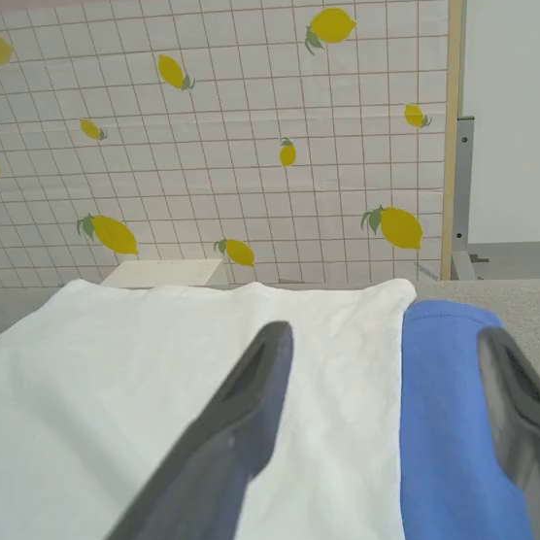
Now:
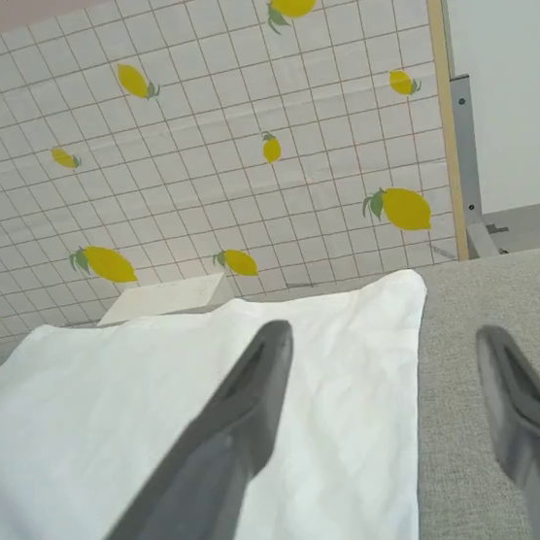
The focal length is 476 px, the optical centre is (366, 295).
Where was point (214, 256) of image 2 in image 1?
[215, 243]
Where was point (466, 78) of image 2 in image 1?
[471, 119]
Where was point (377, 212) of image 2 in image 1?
[374, 226]
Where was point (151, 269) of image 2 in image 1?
[154, 245]
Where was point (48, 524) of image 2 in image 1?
[101, 433]
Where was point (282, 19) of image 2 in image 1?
[317, 42]
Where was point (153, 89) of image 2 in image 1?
[189, 82]
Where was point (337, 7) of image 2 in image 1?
[368, 40]
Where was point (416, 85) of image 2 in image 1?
[427, 121]
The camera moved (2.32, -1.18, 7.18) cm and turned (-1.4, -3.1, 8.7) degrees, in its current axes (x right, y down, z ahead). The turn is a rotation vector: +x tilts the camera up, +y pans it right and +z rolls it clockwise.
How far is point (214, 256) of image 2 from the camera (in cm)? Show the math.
Match in image 1: (215, 243)
Lens distortion: small
Corrected for the turn = (215, 243) rotated by (1.4, 3.1, -8.7) degrees = (236, 253)
Shift in x = 236 − 214 = 22 px
Pixels from centre = 236 − 366 = -130 px
Depth = (focal length × move right − pixels from centre × move ahead) / shift = (476 × 2.32 − (-130) × 7.18) / 22 = (1104.32 − (-933.4)) / 22 = 2037.72 / 22 = 92.6 cm
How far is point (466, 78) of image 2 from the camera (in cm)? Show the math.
Match in image 1: (471, 119)
Lens distortion: small
Corrected for the turn = (471, 119) rotated by (1.4, 3.1, -8.7) degrees = (470, 87)
Shift in y = 87 − 78 = 9 px, too small to triangulate
Depth ≈ 86.8 cm
